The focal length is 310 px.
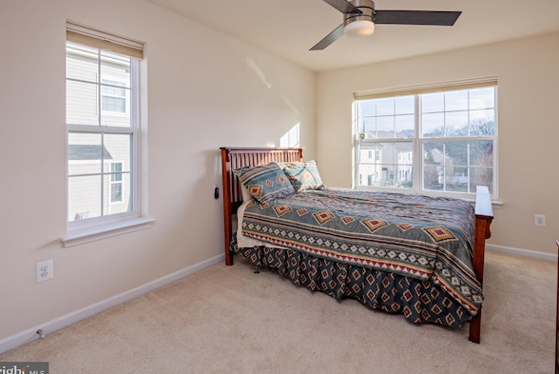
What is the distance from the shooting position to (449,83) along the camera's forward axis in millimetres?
3766

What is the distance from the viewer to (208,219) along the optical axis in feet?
10.4

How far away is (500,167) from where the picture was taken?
349 cm

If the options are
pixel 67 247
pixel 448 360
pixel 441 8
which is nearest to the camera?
pixel 448 360

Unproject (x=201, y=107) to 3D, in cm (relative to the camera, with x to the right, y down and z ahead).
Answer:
(-75, -77, 302)

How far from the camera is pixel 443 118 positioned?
3929 millimetres

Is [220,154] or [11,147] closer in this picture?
[11,147]

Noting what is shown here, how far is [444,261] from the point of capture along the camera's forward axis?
193cm

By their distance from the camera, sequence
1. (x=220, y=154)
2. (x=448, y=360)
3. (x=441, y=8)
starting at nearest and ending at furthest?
(x=448, y=360) → (x=441, y=8) → (x=220, y=154)

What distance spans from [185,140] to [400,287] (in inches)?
85.0

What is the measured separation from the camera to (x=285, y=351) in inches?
72.7

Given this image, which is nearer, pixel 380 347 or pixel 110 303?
pixel 380 347

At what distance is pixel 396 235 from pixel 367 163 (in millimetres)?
2593

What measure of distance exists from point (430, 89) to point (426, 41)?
716 mm

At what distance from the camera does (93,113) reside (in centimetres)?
235

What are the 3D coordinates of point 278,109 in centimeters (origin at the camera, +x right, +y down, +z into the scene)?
(-2, -100, 405)

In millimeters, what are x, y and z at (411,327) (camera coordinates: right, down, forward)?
(867, 923, 2062)

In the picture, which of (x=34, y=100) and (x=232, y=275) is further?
(x=232, y=275)

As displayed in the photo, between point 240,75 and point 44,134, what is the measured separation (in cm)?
199

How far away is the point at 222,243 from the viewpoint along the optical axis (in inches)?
131

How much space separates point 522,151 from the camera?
336 centimetres

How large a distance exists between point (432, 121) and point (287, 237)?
2.66m

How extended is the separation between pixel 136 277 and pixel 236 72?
87.8 inches
